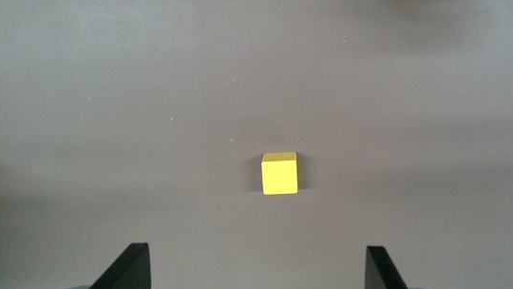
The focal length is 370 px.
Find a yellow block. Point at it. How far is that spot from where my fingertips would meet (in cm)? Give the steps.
Where the fingertips would meet: at (261, 255), depth ≈ 16.4 cm
Yellow block: at (279, 166), depth ≈ 51.0 cm
Ahead = object depth - fingertip depth = 51.0 - 16.4 = 34.6 cm
Right of the fingertips ≈ 0.3 cm
Down from the fingertips ≈ 0.3 cm
Straight-line distance = √(ahead² + right² + down²) = √(34.6² + 0.3² + 0.3²) = 34.6 cm
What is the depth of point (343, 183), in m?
0.570
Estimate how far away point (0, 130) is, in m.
0.571
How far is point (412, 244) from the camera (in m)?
0.586
